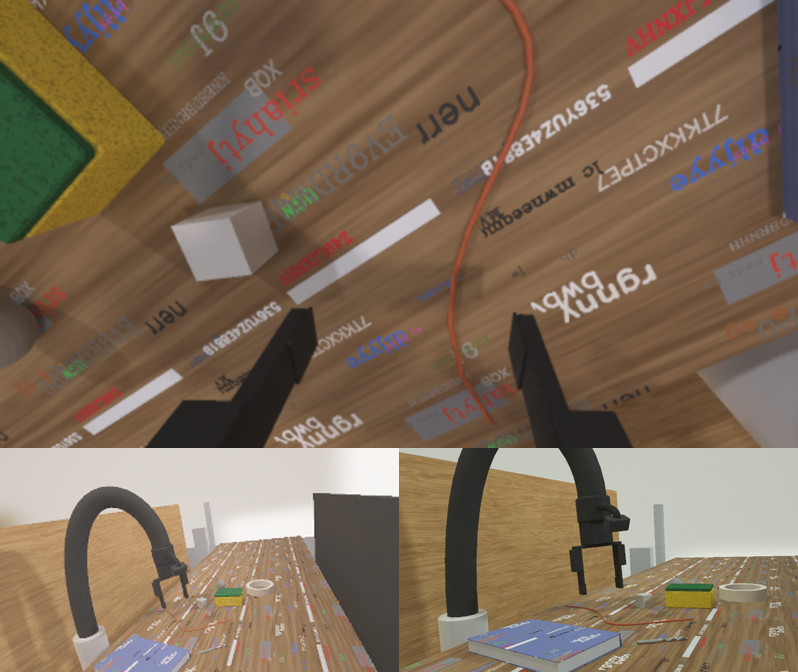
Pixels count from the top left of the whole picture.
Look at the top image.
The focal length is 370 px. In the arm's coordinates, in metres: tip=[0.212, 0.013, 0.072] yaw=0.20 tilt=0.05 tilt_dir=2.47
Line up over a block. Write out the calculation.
Block: pixel (227, 240)
Spot straight below the gripper: (421, 280)
Offset right in the image: about -0.080 m
Offset up in the image: about 0.028 m
Image right, in the arm's axes = (cos(yaw), sin(yaw)) = (cos(0.20), sin(0.20)) = (0.980, 0.199)
Image up, in the arm's axes = (-sin(yaw), cos(yaw)) = (-0.199, 0.980)
Move = offset right * image right + offset up * image up = -0.080 * (0.980, 0.199) + 0.028 * (-0.199, 0.980) = (-0.084, 0.012) m
Goal = tip + move = (0.212, 0.013) + (-0.084, 0.012) = (0.128, 0.025) m
Length of the move = sqrt((-0.084)^2 + 0.012^2) = 0.085 m
Already lined up (within 0.02 m)? 0.085 >= 0.02, so no
